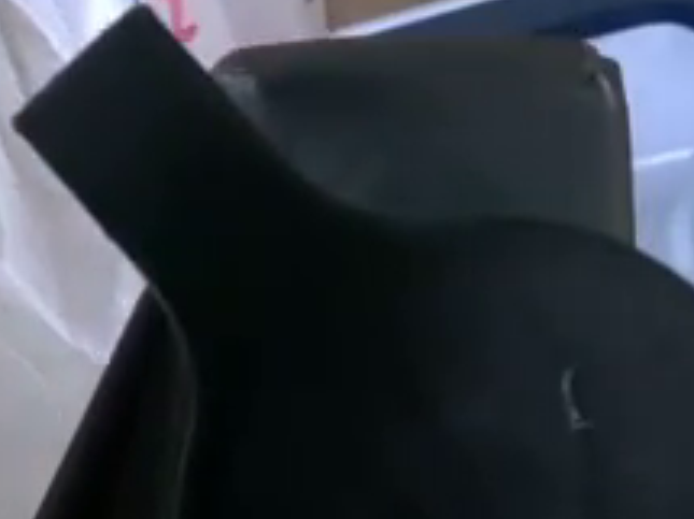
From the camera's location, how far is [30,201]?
327mm

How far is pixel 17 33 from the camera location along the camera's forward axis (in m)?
0.35

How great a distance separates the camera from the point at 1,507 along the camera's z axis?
30.1 centimetres

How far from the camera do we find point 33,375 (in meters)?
0.31

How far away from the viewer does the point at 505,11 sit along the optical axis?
0.21 meters

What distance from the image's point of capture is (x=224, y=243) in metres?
0.06
